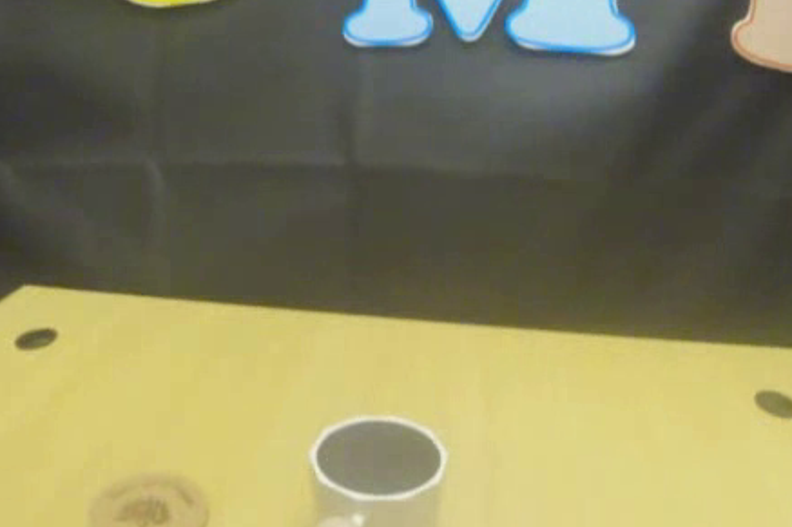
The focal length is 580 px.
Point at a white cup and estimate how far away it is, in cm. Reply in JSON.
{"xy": [374, 457], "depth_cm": 34.4}
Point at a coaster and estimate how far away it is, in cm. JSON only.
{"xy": [149, 515], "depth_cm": 35.4}
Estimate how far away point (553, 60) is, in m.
0.608
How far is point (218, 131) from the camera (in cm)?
72.8
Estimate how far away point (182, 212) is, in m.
0.784
